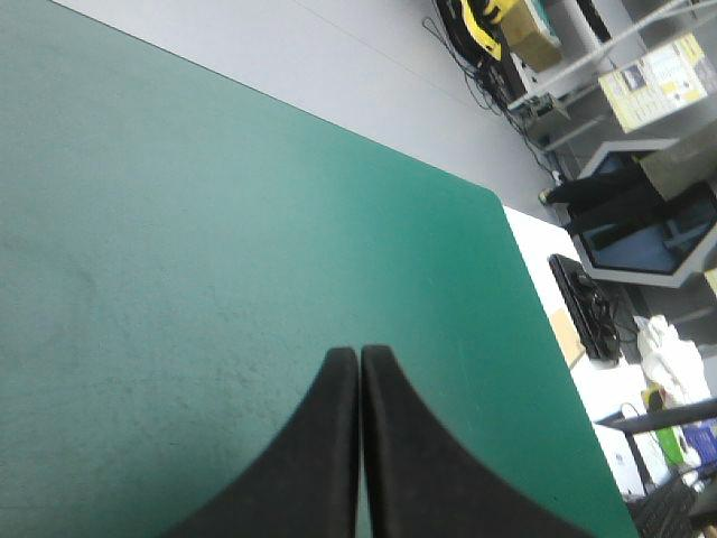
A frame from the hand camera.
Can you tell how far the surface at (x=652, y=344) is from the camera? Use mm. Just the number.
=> 1841
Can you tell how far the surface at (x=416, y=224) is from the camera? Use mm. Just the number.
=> 775
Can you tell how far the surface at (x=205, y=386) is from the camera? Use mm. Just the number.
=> 420
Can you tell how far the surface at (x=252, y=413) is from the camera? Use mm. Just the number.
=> 438
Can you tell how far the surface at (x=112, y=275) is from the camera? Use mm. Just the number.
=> 406
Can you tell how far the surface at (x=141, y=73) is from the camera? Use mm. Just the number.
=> 524
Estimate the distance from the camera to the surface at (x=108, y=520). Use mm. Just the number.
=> 333
